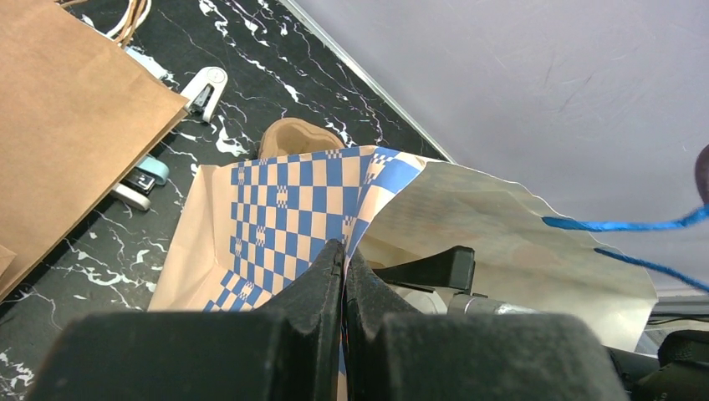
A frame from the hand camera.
camera depth of the blue-checked paper bag at x=276, y=200 (cm) = 20.4
far object point x=313, y=35 vs point x=341, y=164 = point x=313, y=35
lens-to-point x=420, y=104 distance (cm) = 60.8
